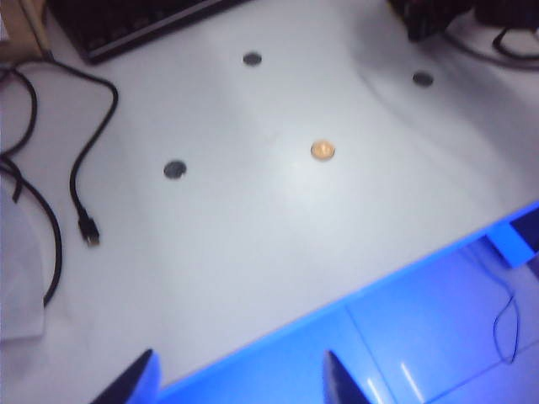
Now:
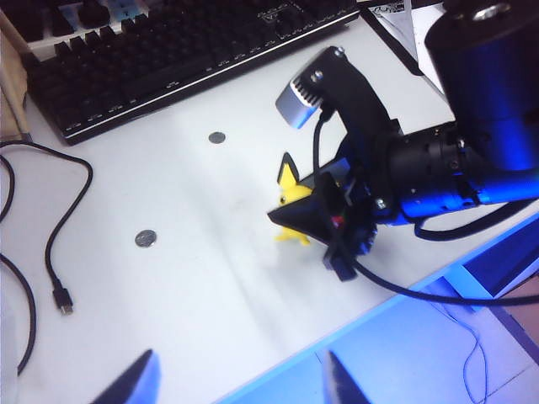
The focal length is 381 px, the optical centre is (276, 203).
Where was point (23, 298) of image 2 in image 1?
[47, 225]
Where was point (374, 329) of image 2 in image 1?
[403, 278]
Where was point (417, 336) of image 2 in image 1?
[448, 288]
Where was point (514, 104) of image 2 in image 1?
moved
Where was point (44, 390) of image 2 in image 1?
[69, 322]
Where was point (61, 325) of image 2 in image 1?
[87, 256]
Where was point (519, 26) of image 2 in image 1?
moved
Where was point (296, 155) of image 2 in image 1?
[344, 82]
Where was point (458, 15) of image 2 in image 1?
moved
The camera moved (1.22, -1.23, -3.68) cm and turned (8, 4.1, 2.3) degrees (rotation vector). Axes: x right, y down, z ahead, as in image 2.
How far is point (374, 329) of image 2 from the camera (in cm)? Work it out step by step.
Match in image 1: (403, 278)
Lens distortion: small
Corrected for the turn = (403, 278) rotated by (-8, -4.1, -2.3) degrees = (381, 328)
Shift in x = 381 - 374 = 7 px, too small to triangulate
Depth ~ 107.0 cm
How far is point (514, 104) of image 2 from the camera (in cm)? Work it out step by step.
Match in image 1: it moved, so can't triangulate
Depth ~ 17.3 cm
